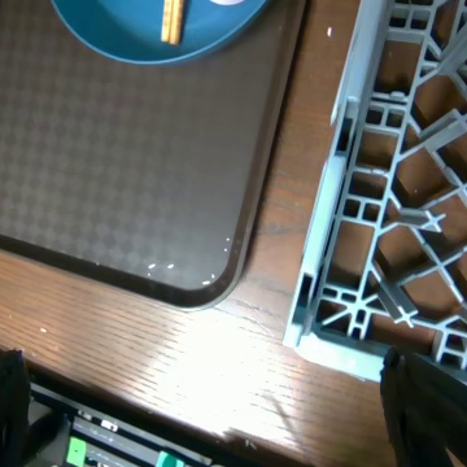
If the end effector should aim straight at the blue plate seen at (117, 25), what in-plane move is needed? left 69 mm, up 83 mm
What is the depth gap between the gripper fingertips and the blue plate, along the approach direction only? about 323 mm
